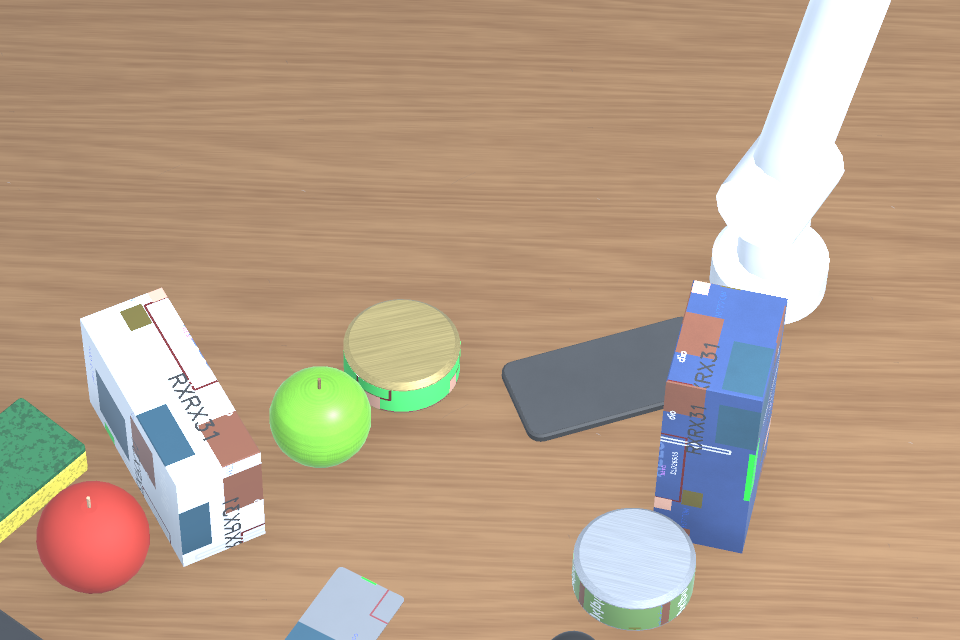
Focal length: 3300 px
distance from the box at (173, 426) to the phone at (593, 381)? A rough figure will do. 0.3 meters
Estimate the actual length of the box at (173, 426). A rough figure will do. 0.2 meters
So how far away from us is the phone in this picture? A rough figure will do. 2.4 meters
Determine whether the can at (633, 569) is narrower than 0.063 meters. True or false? false
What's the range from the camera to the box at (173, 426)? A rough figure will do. 2.3 meters
